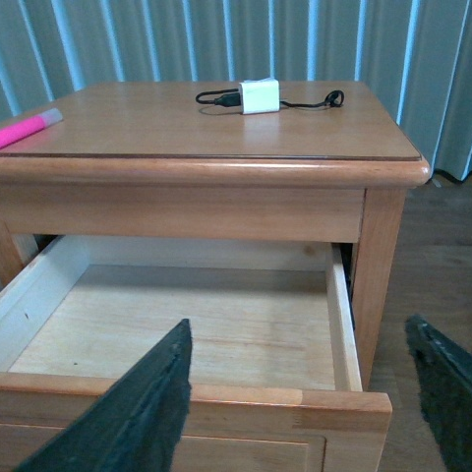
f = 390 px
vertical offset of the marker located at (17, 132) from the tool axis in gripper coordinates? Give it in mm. Down 35 millimeters.
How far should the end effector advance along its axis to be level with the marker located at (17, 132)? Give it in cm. 33.1 centimeters.
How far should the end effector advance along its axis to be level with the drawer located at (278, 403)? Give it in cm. 8.5 centimeters.
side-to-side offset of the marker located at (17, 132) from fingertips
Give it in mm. Left 267 millimeters.
